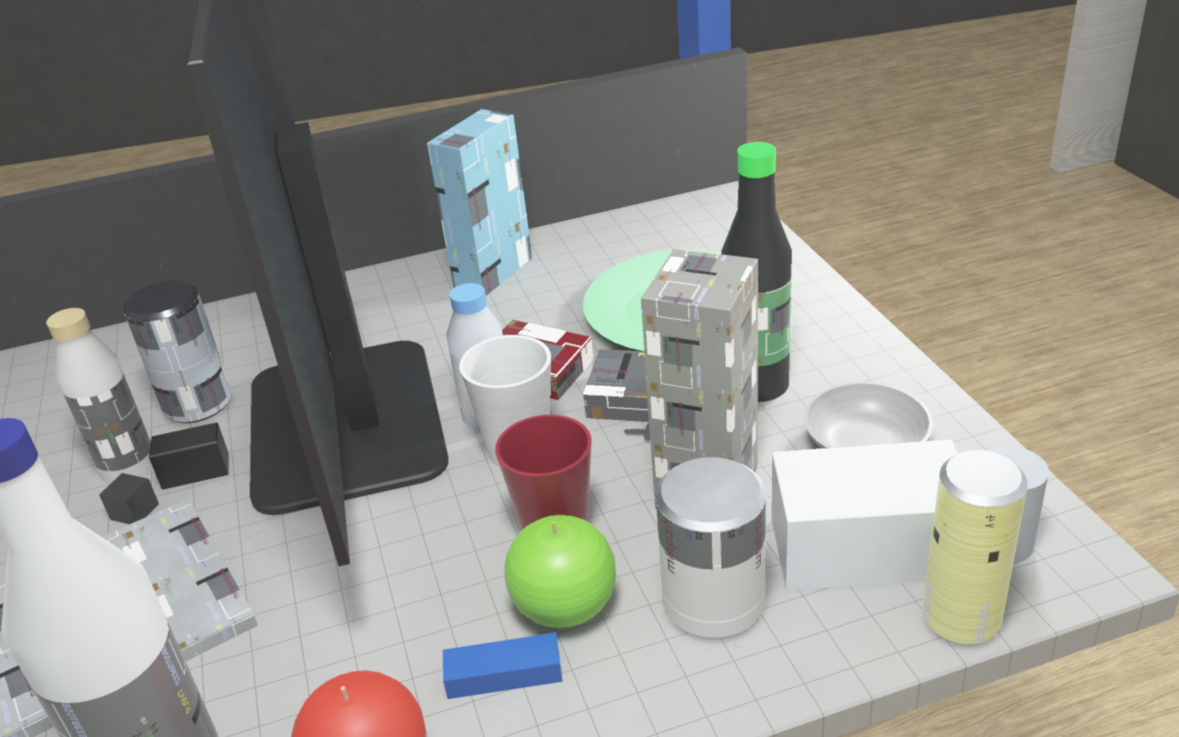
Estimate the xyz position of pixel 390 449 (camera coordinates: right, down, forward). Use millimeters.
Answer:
(-175, 71, 974)

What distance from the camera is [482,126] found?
113.2 cm

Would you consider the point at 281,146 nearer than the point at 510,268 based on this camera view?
Yes

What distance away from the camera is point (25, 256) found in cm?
114.2

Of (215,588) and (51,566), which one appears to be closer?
(51,566)

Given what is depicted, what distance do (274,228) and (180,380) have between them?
0.359m

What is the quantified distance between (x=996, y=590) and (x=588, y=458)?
0.969 ft

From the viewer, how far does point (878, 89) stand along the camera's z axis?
10.314ft

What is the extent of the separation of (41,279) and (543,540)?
697mm

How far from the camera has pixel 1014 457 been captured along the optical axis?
80.2 cm

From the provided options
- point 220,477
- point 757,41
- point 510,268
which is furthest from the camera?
point 757,41

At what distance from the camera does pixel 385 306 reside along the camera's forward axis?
1.194 meters

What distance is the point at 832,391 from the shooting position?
965 millimetres

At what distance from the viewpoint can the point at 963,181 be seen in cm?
264.3

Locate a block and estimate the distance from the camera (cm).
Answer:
(189, 455), 95.7 cm

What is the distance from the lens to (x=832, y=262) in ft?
7.850

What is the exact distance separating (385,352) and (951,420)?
1.763ft

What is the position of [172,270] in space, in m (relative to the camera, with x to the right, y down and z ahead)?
(-0.450, -0.106, 1.199)
